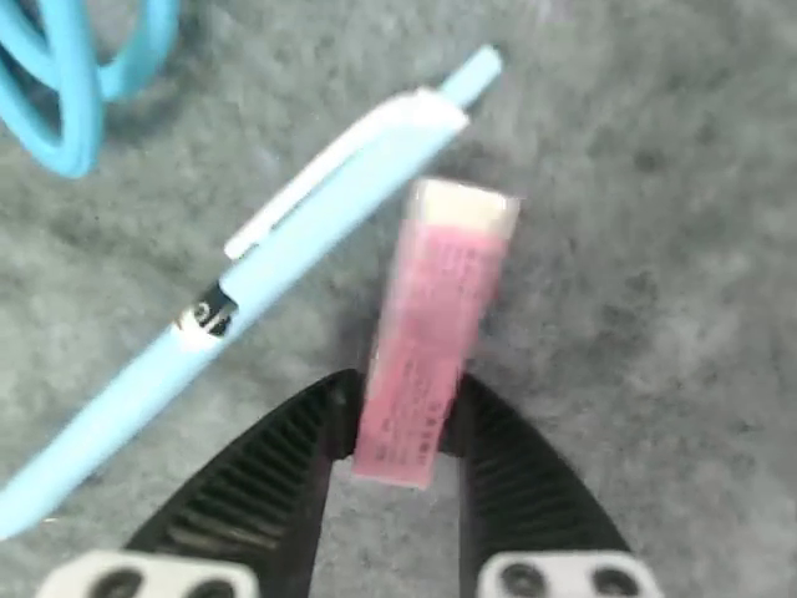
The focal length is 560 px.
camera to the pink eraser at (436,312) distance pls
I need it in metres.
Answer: ~0.102 m
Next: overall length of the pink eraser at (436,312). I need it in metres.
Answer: ~0.060 m
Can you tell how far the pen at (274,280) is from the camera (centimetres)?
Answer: ~10.6 cm
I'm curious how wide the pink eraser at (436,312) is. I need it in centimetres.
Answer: ~1.8 cm
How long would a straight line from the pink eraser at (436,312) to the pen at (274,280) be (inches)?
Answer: ~1.2 in
